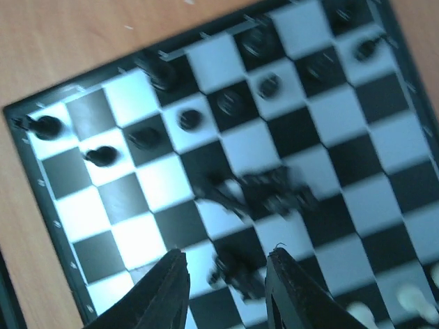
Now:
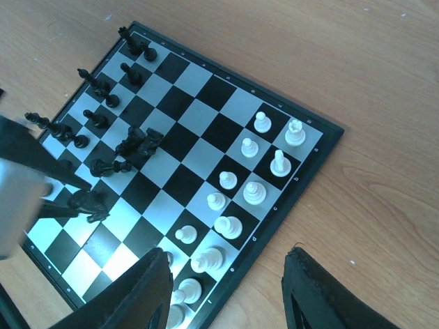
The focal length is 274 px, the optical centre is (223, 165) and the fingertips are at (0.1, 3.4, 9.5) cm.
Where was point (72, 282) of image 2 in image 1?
[98, 302]
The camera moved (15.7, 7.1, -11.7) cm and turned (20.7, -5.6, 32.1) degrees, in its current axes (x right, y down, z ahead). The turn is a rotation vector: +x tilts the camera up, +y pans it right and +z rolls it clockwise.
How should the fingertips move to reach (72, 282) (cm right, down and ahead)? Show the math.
In image 1: (98, 302)
Lens distortion: small
Corrected for the turn = (98, 302) rotated by (-20.7, 5.6, -32.1) degrees = (243, 511)
Shift in y = 511 − 282 = 229 px
Pixels from centre = 511 − 165 = 346 px
Depth = (focal length × move down − pixels from centre × move ahead) / shift = (274 × 7.1 − 346 × (-11.7)) / 229 = (1945.4 − (-4048.2)) / 229 = 5993.6 / 229 = 26.2 cm
Right of the camera ≈ -14.6 cm
Down from the camera ≈ 11.4 cm
Offset = (right, down, depth) − fingertips = (-14.6, 11.4, 26.2) − (0.1, 3.4, 9.5) = (-14.7, 8.0, 16.7) cm
Between the fingers? no
